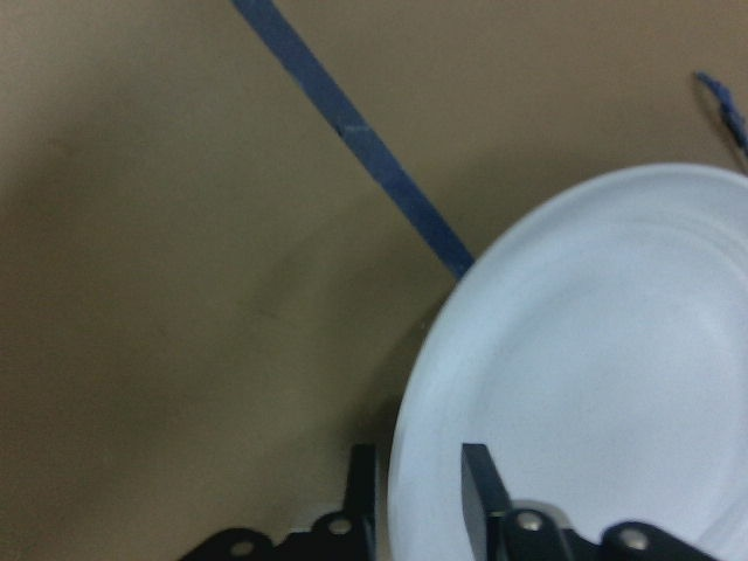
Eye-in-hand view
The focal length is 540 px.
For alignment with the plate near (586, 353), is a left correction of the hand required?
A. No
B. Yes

A. No

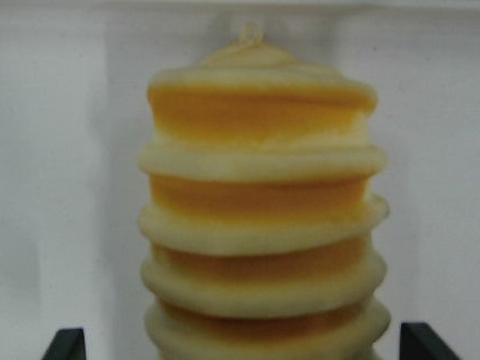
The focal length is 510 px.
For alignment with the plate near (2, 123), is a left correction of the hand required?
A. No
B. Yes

B. Yes

